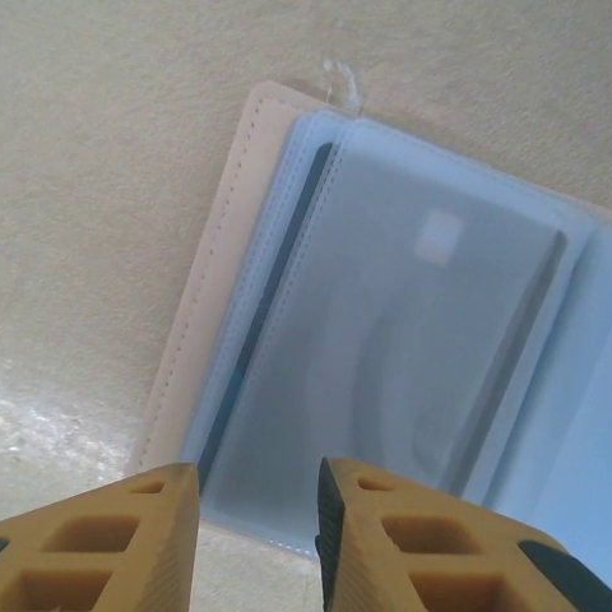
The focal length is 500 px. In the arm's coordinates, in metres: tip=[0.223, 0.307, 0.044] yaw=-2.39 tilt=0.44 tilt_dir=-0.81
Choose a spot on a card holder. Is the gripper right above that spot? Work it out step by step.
Card holder: at (217, 274)
Going straight down, the gripper lands at: (263, 437)
Error right in the picture ~ -0.011 m
Error up in the picture ~ 0.041 m
Picture right, in the arm's axes = (cos(yaw), sin(yaw)) = (cos(-2.39), sin(-2.39)) = (-0.731, -0.683)
Picture up, in the arm's axes = (-sin(yaw), cos(yaw)) = (0.683, -0.731)
Move = error right * picture right + error up * picture up = -0.011 * (-0.731, -0.683) + 0.041 * (0.683, -0.731) = (0.036, -0.022) m
Target = tip + move = (0.223, 0.307) + (0.036, -0.022) = (0.259, 0.285) m
Distance to move = sqrt(0.036**2 + (-0.022)**2) = 0.042 m
Lined up (within 0.02 m)? 0.042 >= 0.02, so no
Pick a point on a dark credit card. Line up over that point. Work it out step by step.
Dark credit card: at (264, 313)
Going straight down, the gripper lands at: (263, 437)
Error right in the picture ~ 0.000 m
Error up in the picture ~ 0.031 m
Picture right, in the arm's axes = (cos(yaw), sin(yaw)) = (cos(-2.39), sin(-2.39)) = (-0.731, -0.683)
Picture up, in the arm's axes = (-sin(yaw), cos(yaw)) = (0.683, -0.731)
Move = error right * picture right + error up * picture up = 0.000 * (-0.731, -0.683) + 0.031 * (0.683, -0.731) = (0.021, -0.023) m
Target = tip + move = (0.223, 0.307) + (0.021, -0.023) = (0.244, 0.284) m
Distance to move = sqrt(0.021**2 + (-0.023)**2) = 0.031 m
Lined up already (within 0.02 m)? 0.031 >= 0.02, so no
